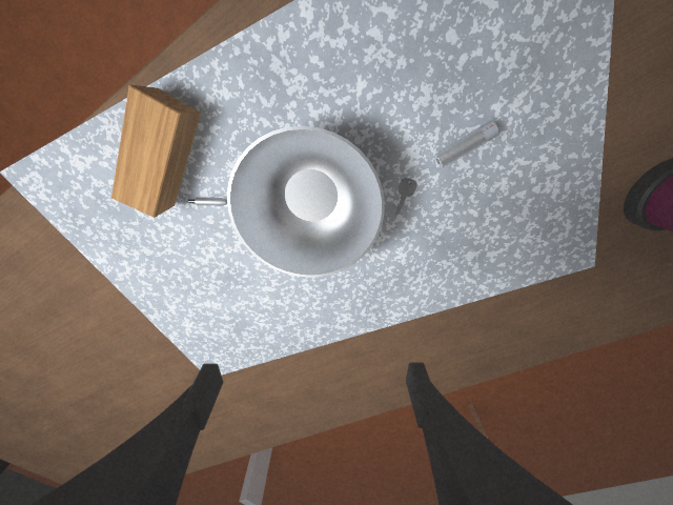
Is moving up or moving down in the wrist cam view what aims the gripper at the spot at pixel (175, 132)?
Up
How far must the jaws travel forward to reach the level of the battery?
8.5 inches
Given the wrist camera frame, should the end effector be moved up or down to point directly at the plug?
Up
Along the approach direction, how far must the gripper still advance to reach the block?
7.6 inches
Tell me the along-axis distance from the gripper's tips to the bowl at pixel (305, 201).
9.2 inches
